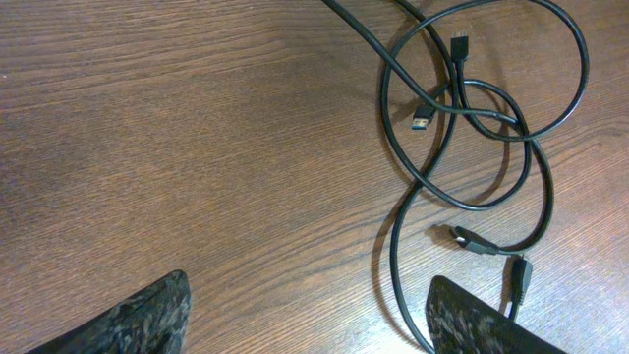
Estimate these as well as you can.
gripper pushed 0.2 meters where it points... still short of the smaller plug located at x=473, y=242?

No

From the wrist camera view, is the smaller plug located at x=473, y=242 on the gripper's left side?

No

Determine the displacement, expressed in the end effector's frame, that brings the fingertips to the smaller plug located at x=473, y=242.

Right by 0.134 meters / down by 0.095 meters / forward by 0.147 meters

